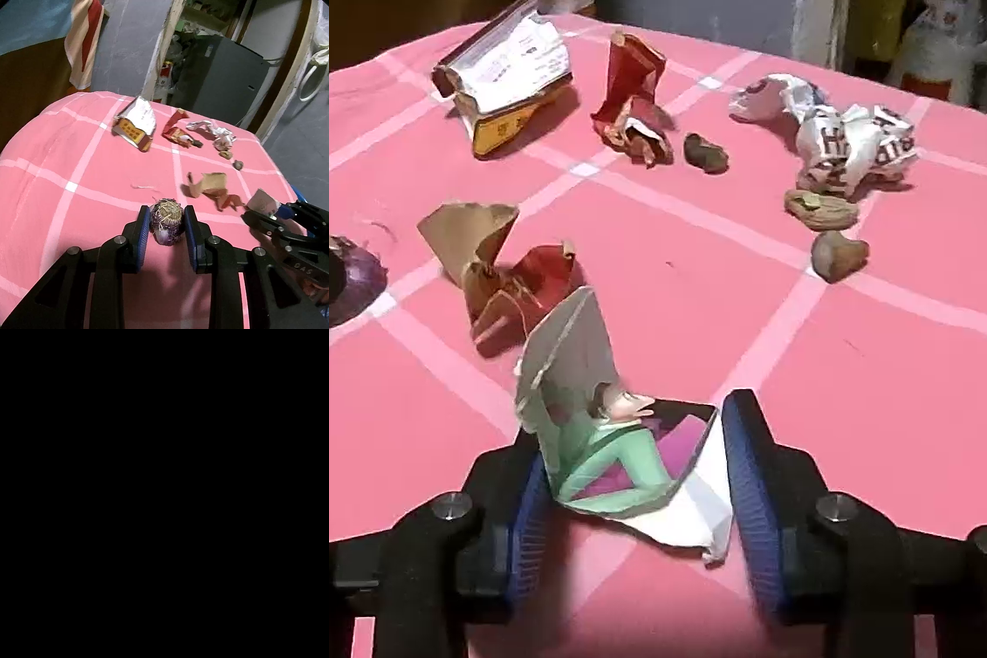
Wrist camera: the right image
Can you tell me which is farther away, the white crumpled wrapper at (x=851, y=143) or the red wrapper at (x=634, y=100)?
The red wrapper.
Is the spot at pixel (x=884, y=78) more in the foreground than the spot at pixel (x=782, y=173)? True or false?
False.
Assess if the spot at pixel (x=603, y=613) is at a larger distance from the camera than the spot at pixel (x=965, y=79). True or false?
False.
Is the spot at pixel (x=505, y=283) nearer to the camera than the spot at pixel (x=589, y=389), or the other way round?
The spot at pixel (x=589, y=389).
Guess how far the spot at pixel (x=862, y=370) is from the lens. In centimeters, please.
14.0 cm.
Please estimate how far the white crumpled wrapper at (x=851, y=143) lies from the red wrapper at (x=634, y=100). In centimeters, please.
9.7 cm.
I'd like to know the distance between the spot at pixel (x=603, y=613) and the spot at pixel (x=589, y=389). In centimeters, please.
4.9 cm.
